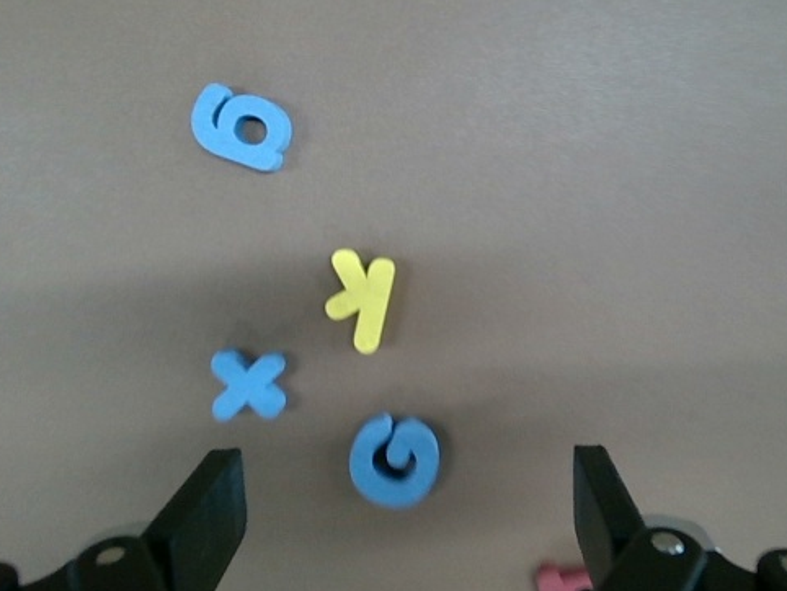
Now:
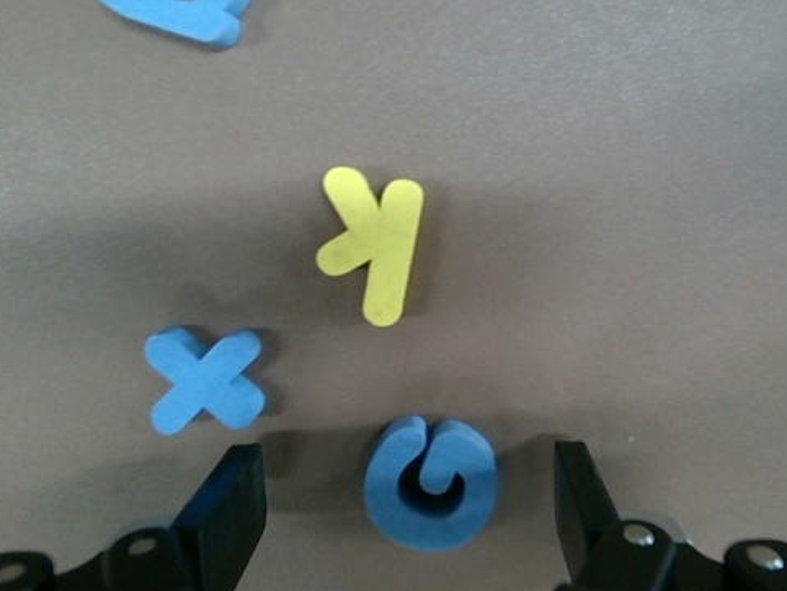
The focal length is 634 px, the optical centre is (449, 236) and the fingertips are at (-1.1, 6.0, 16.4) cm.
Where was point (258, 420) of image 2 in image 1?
[282, 413]
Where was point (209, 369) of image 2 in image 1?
[252, 378]
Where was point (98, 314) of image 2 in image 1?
[180, 339]
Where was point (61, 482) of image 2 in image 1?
[147, 452]
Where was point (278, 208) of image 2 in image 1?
[301, 273]
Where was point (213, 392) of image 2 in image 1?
[253, 393]
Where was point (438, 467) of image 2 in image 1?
[399, 449]
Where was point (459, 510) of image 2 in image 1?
[413, 479]
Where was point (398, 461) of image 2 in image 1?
[372, 445]
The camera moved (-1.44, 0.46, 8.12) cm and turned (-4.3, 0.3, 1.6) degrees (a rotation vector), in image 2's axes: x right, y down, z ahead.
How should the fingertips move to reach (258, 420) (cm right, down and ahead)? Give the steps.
Match in image 1: (282, 413)
Lens distortion: small
Corrected for the turn = (282, 413) rotated by (4.3, -0.3, -1.6) degrees = (286, 367)
Parallax in y = 367 - 420 = -53 px
Pixels from centre = 367 - 236 = 131 px
Depth = (focal length * move down - pixels from centre * move ahead) / parallax = (634 * 0.46 - 131 * 8.12) / (-53) = (291.64 - 1063.72) / (-53) = -772.08 / (-53) = 14.6 cm
Right of the camera = (x - centre x) * depth / focal length = (258 - 449) * 14.6 / 634 = -4.4 cm
Down from the camera = (y - centre y) * depth / focal length = (420 - 236) * 14.6 / 634 = 4.2 cm
From the fingertips = (right, down, depth) - fingertips = (-4.4, 4.2, 14.6) - (-1.1, 6.0, 16.4) = (-3.3, -1.8, -1.8) cm
Would closing now pinch that exact spot? no
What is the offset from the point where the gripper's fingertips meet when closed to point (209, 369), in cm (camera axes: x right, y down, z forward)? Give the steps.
Match in image 1: (252, 378)
Lens distortion: small
Corrected for the turn = (252, 378) rotated by (4.3, -0.3, -1.6) degrees = (254, 334)
Parallax in x = 254 - 209 = 45 px
Pixels from centre = 254 - 449 = -195 px
Depth = (focal length * move right - pixels from centre * move ahead) / parallax = (634 * (-1.44) - (-195) * 8.12) / 45 = (-912.96 - (-1583.4)) / 45 = 670.44 / 45 = 14.9 cm
Right of the camera = (x - centre x) * depth / focal length = (209 - 449) * 14.9 / 634 = -5.6 cm
Down from the camera = (y - centre y) * depth / focal length = (369 - 236) * 14.9 / 634 = 3.1 cm
From the fingertips = (right, down, depth) - fingertips = (-5.6, 3.1, 14.9) - (-1.1, 6.0, 16.4) = (-4.5, -2.9, -1.5) cm
Would closing now pinch that exact spot? no
